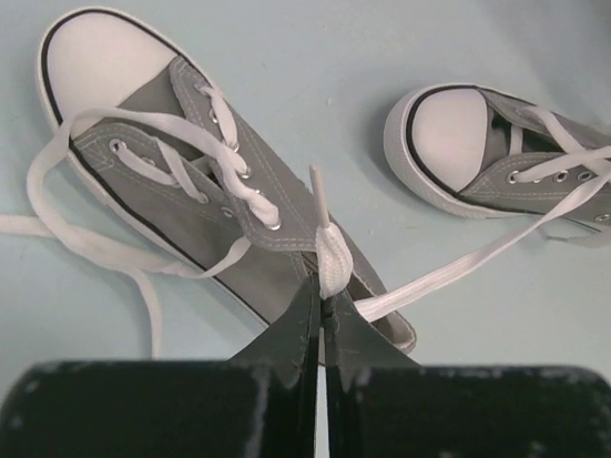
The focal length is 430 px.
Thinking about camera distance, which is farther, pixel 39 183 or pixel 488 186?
pixel 488 186

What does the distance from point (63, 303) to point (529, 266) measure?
12.39 inches

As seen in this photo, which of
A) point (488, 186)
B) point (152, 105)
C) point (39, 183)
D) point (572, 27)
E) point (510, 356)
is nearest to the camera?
point (152, 105)

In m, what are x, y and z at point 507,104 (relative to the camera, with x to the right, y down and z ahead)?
(0.126, -0.077, 0.263)

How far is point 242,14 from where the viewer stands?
0.936ft

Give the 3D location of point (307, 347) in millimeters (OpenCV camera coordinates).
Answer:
(1, 24, 87)

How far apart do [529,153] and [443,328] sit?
13.1 cm

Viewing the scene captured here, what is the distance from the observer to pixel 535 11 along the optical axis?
13.05 inches

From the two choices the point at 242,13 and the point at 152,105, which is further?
the point at 242,13

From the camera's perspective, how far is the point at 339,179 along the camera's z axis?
0.958 feet

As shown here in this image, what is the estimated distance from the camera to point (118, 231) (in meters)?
0.263

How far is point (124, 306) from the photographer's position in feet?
0.856

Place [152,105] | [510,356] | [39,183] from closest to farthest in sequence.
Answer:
[152,105]
[39,183]
[510,356]

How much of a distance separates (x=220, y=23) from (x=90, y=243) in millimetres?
159

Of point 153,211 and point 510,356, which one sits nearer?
point 153,211

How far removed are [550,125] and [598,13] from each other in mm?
173

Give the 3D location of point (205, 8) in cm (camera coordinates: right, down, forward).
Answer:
(-6.4, -14.1, 28.1)

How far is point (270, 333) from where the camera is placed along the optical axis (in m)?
0.095

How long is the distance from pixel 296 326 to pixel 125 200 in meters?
0.176

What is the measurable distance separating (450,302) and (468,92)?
0.142 meters

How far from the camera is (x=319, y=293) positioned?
12.7cm

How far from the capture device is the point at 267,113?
0.285 metres

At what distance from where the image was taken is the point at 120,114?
0.729 feet
